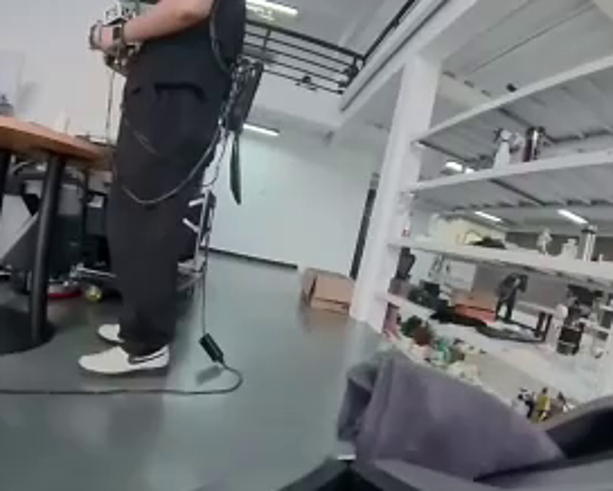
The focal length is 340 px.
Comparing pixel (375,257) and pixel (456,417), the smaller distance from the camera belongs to pixel (456,417).
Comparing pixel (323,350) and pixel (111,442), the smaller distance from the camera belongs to pixel (111,442).
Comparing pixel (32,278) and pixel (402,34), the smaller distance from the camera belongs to pixel (32,278).
